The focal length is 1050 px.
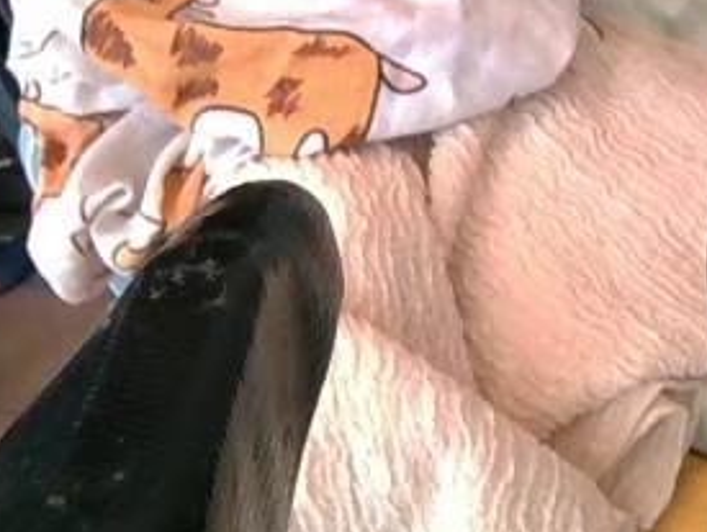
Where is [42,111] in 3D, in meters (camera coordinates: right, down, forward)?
(-0.100, -0.051, 0.354)

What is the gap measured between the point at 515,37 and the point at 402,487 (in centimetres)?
13.1

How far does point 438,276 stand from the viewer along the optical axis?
0.278 m

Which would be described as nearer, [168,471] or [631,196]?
[168,471]

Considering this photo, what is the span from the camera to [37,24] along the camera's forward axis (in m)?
0.331

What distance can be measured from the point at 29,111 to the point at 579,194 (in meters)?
0.187

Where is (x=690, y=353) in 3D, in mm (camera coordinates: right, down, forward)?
(85, 22, 261)

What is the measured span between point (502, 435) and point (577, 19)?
0.446ft

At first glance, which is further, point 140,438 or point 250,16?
point 250,16

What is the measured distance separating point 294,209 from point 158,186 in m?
0.245

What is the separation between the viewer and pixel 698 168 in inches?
11.55

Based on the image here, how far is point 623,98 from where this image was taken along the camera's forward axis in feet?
1.033

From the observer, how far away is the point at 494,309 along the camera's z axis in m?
0.280

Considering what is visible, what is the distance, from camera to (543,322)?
274 mm

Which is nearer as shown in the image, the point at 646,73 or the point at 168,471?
the point at 168,471

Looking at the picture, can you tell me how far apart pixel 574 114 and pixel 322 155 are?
0.076 m

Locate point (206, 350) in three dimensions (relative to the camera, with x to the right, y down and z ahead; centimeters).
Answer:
(-0.9, 0.5, 7.1)

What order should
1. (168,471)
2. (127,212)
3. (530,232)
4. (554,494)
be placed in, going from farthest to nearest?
(127,212)
(530,232)
(554,494)
(168,471)

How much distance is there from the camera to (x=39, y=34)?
332 mm

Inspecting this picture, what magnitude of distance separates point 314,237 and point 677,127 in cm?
23.3

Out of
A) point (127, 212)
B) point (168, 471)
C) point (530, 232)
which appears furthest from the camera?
point (127, 212)

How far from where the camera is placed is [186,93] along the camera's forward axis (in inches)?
12.35

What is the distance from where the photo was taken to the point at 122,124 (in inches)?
13.15
